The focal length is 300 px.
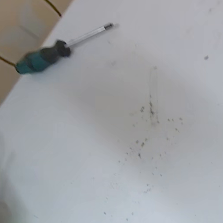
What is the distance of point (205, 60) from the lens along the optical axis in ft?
1.238

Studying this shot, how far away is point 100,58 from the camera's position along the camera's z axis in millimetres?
525

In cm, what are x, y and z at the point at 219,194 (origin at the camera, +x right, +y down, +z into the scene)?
(11.2, 8.3, 29.4)

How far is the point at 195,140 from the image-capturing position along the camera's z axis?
13.45 inches

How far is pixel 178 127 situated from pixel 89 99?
178 mm

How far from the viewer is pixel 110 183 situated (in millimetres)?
407

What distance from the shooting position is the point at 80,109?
509 mm

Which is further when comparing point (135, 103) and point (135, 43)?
point (135, 43)

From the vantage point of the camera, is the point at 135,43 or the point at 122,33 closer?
the point at 135,43

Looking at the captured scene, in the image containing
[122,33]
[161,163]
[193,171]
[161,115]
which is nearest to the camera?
[193,171]

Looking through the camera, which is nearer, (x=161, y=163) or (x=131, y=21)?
(x=161, y=163)

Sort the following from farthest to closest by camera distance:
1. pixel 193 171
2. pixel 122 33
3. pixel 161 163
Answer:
1. pixel 122 33
2. pixel 161 163
3. pixel 193 171

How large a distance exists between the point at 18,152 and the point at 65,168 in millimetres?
125

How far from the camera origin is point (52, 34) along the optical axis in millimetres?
648

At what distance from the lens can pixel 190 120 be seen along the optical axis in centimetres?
35.7

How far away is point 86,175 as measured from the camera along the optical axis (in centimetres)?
44.4

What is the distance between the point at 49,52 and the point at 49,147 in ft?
0.536

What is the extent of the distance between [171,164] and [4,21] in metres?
0.478

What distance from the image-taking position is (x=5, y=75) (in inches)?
28.86

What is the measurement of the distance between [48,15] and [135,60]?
319 mm

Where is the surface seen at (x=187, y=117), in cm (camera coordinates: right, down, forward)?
(9.4, 0.6, 36.3)

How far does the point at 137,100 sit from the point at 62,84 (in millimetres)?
176

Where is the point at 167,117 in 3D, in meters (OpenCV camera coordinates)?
(0.072, 0.006, 0.385)
